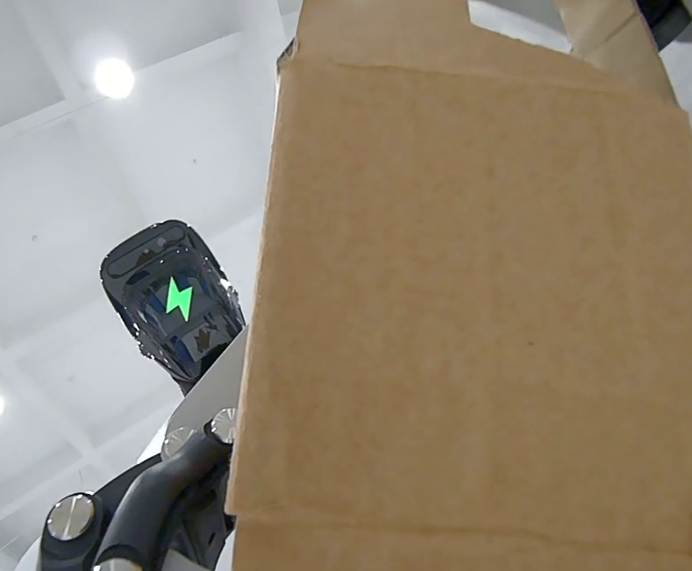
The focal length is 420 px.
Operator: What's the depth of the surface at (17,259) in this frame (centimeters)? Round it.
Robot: approximately 269 cm
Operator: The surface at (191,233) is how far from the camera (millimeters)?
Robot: approximately 522 mm
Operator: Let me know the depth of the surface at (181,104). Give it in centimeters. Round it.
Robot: approximately 285 cm
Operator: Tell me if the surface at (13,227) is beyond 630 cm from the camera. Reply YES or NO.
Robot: NO
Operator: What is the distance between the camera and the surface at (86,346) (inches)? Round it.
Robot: approximately 127 in
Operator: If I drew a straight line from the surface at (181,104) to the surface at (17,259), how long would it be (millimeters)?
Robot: approximately 1586 mm
